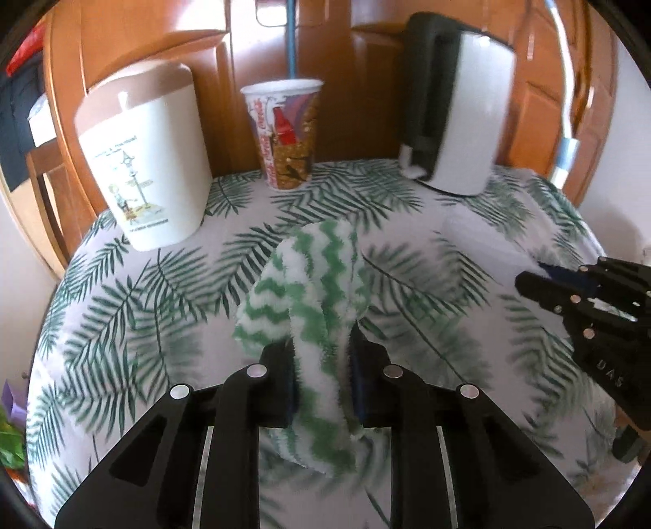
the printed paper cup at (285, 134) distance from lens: 9.3 inches
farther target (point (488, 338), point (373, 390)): point (488, 338)
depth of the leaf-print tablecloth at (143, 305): 7.3 inches
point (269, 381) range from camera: 3.0 inches
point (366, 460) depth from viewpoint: 4.4 inches
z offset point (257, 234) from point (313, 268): 4.9 inches
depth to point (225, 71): 9.1 inches
